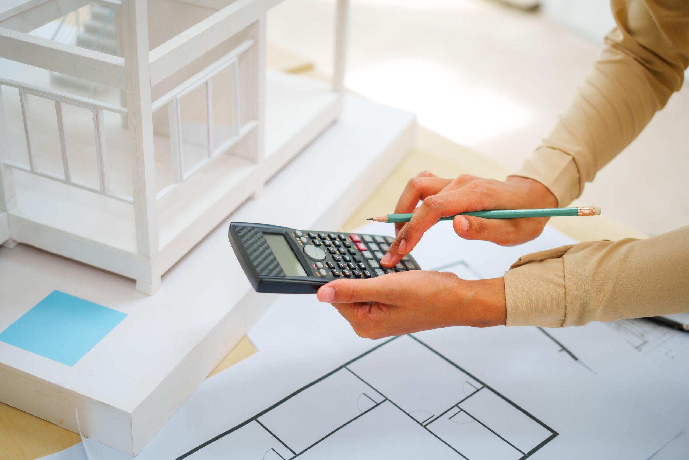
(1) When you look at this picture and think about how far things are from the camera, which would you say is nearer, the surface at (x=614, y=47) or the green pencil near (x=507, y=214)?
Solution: the green pencil near (x=507, y=214)
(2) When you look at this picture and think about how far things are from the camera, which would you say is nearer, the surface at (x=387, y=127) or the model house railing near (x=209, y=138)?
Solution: the model house railing near (x=209, y=138)
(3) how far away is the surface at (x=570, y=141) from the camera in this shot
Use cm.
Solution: approx. 81.7 cm
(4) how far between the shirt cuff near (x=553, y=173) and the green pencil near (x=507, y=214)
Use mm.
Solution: approx. 106 mm
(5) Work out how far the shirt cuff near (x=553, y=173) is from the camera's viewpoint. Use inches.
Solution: approx. 31.4 in
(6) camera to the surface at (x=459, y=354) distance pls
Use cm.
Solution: approx. 75.6 cm
